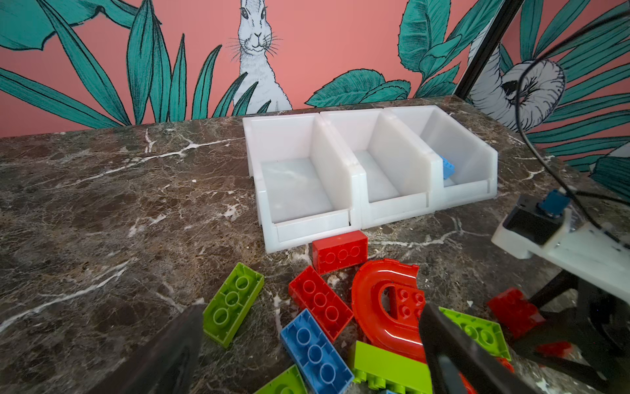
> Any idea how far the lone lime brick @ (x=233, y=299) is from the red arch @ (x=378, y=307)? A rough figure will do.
Approximately 15 centimeters.
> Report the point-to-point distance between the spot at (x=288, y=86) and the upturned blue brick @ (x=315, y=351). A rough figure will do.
Approximately 49 centimeters.
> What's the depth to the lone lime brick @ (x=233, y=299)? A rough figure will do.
Approximately 22 centimeters.
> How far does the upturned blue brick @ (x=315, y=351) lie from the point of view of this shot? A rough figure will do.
Approximately 20 centimeters.
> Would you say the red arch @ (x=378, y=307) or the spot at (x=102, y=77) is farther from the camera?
The spot at (x=102, y=77).
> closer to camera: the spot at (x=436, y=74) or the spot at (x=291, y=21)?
The spot at (x=291, y=21).
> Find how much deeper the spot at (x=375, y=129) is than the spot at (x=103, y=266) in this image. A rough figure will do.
Approximately 16 centimeters.
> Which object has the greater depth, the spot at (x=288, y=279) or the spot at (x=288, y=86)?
The spot at (x=288, y=86).
